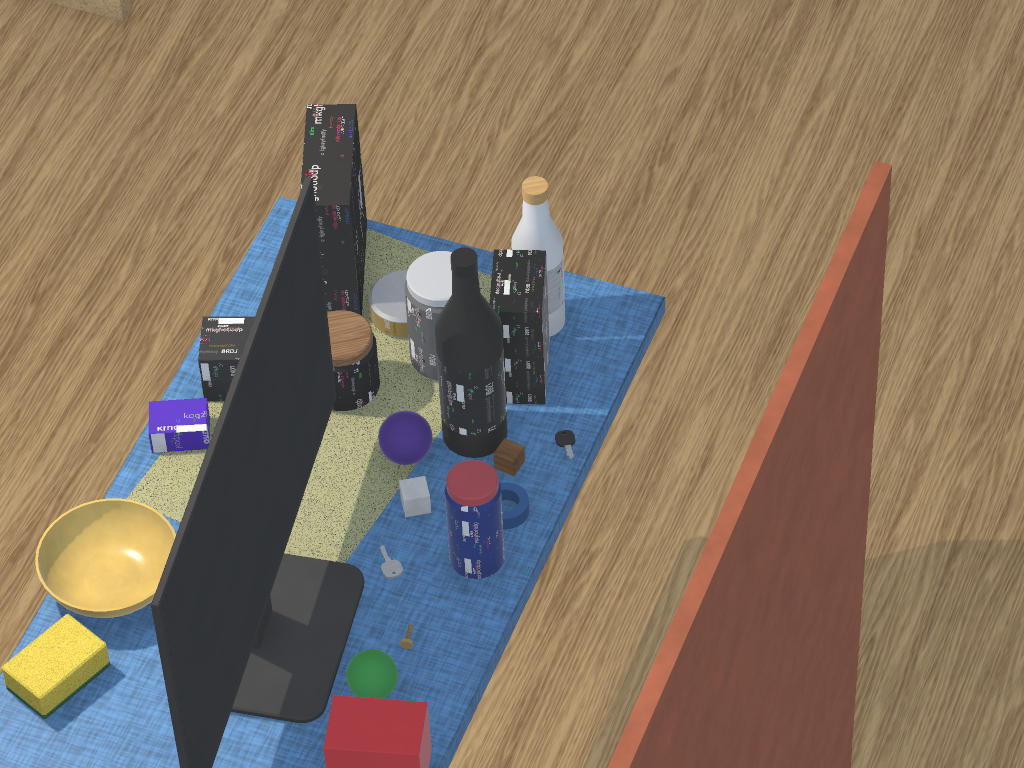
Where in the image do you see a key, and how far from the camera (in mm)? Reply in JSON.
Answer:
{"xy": [390, 566], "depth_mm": 4029}

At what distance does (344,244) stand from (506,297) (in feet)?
0.724

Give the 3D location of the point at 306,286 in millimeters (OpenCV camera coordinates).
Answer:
(-223, -106, 3873)

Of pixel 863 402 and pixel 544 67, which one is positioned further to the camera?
pixel 544 67

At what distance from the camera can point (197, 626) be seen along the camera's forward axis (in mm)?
3619

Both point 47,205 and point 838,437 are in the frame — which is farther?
point 47,205

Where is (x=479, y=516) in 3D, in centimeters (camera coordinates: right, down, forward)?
(-3.6, 14.6, 392.6)

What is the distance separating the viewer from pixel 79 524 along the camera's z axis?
405.0 cm

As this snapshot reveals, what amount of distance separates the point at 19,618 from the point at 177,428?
1.148 meters

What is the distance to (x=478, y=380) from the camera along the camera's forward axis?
4.031 metres

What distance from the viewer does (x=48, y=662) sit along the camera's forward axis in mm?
3910

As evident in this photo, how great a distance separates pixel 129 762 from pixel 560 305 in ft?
2.550

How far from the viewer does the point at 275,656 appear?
3.943 meters

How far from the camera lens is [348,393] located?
4155mm

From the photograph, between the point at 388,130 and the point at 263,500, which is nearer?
the point at 263,500

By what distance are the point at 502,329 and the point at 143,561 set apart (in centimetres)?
48.7

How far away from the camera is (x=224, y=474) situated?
3637 millimetres

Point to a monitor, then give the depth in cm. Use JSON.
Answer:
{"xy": [241, 521], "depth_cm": 373.8}

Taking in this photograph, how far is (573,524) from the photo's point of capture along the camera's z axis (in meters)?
5.272
